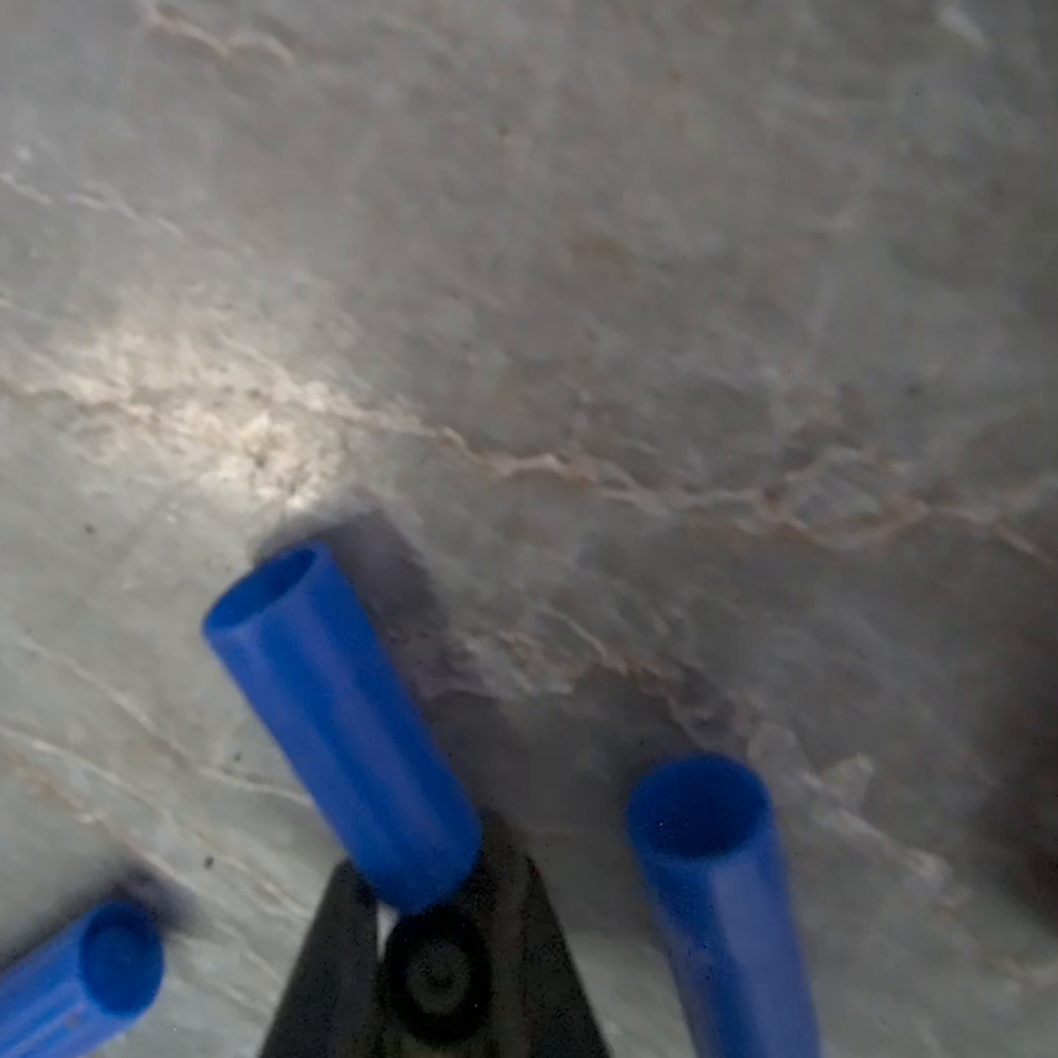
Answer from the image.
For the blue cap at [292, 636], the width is 0.013 m.
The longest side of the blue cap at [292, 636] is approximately 0.036 m.
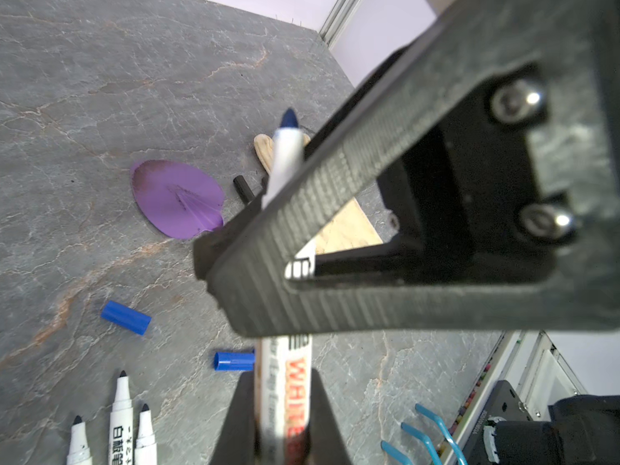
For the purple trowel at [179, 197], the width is 0.083 m.
